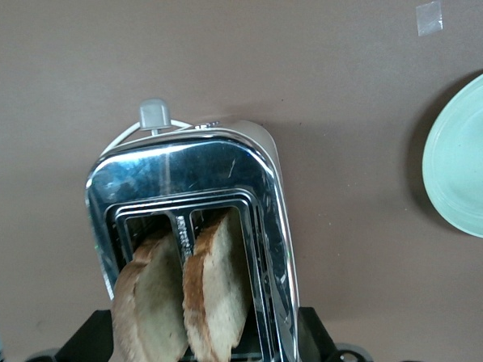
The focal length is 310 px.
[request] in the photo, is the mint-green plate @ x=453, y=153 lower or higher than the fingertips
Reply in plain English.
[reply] In the photo, the mint-green plate @ x=453, y=153 appears higher than the fingertips.
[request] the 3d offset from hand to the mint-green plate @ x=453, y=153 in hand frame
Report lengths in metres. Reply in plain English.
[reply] 0.267 metres to the right, 0.096 metres up and 0.198 metres forward, gripper frame.
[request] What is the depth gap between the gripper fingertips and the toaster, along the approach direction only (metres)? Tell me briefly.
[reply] It's 0.064 metres.
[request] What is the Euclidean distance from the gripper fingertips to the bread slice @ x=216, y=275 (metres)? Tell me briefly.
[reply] 0.058 metres, roughly.
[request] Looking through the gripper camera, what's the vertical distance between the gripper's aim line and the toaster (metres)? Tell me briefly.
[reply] Around 0.071 metres up, I think.
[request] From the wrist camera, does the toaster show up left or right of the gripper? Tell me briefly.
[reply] Should be left.
